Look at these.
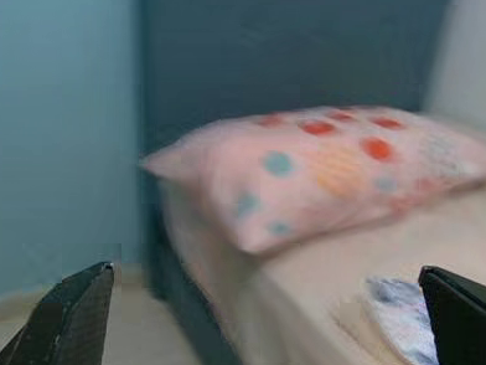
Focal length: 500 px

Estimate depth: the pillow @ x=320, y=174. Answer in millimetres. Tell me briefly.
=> The pillow @ x=320, y=174 lies at roughly 791 millimetres from the camera.
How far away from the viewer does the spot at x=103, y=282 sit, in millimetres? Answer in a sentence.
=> From the viewpoint of this photo, the spot at x=103, y=282 is 102 millimetres away.
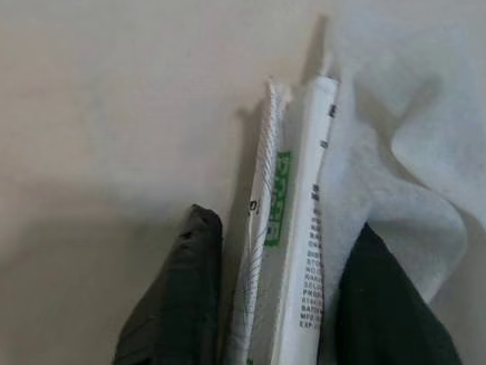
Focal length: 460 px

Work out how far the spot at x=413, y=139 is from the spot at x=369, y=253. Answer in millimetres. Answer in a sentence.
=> The actual distance between the spot at x=413, y=139 and the spot at x=369, y=253 is close to 28 millimetres.
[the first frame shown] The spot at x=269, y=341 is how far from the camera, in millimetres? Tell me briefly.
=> The depth of the spot at x=269, y=341 is 739 millimetres.
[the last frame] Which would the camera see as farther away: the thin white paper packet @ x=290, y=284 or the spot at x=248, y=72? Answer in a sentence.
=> Ranking the thin white paper packet @ x=290, y=284 and the spot at x=248, y=72 by depth, the farther comes out as the spot at x=248, y=72.
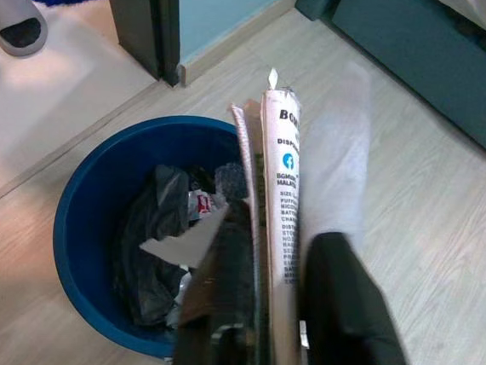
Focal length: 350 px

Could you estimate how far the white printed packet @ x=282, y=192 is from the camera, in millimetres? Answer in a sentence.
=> The white printed packet @ x=282, y=192 is at a depth of 93 millimetres.
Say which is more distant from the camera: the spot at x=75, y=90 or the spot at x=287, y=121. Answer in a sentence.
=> Depth comparison of the spot at x=75, y=90 and the spot at x=287, y=121: the farther is the spot at x=75, y=90.
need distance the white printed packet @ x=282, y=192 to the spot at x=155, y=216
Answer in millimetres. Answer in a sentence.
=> distance from the white printed packet @ x=282, y=192 to the spot at x=155, y=216 is roughly 412 millimetres
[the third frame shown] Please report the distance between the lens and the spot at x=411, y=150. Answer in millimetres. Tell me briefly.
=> The spot at x=411, y=150 is at a depth of 833 millimetres.
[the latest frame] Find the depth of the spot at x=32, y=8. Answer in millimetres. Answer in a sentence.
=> The z-distance from the camera to the spot at x=32, y=8 is 748 millimetres.
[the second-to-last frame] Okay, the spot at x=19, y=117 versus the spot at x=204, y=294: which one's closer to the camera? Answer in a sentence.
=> Comparing how far the spot at x=19, y=117 and the spot at x=204, y=294 are from the camera, the nearer is the spot at x=204, y=294.
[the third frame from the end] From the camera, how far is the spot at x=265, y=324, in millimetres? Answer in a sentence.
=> In camera coordinates, the spot at x=265, y=324 has a depth of 749 millimetres.
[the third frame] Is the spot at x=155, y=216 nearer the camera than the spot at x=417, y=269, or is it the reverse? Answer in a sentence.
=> Between the spot at x=155, y=216 and the spot at x=417, y=269, the one closer to the camera is the spot at x=155, y=216.
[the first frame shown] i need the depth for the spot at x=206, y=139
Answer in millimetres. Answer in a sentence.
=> Relative to the camera, the spot at x=206, y=139 sits at a depth of 890 millimetres.
